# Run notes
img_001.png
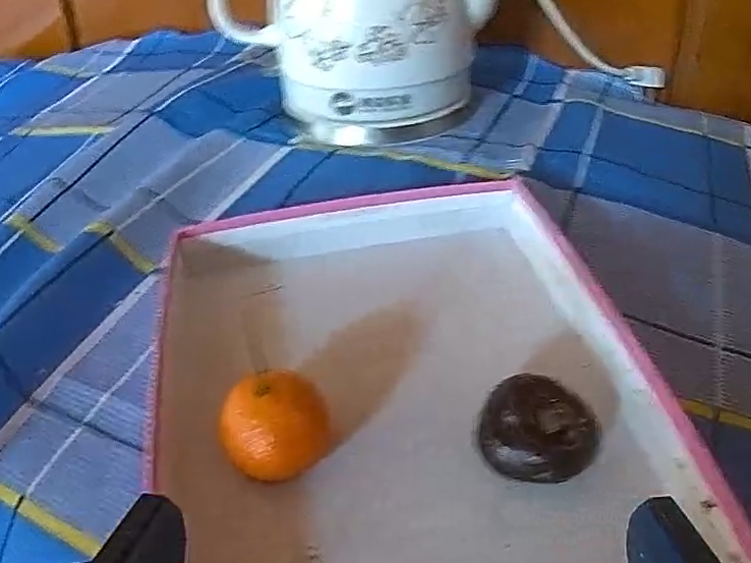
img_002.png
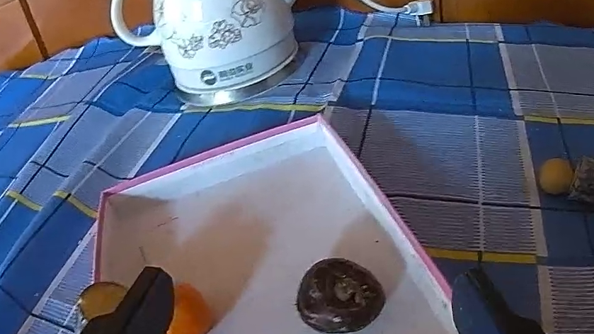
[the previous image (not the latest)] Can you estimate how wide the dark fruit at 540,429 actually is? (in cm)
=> 4.6 centimetres wide.
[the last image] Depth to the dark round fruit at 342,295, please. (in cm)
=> Somewhere near 21.7 centimetres.
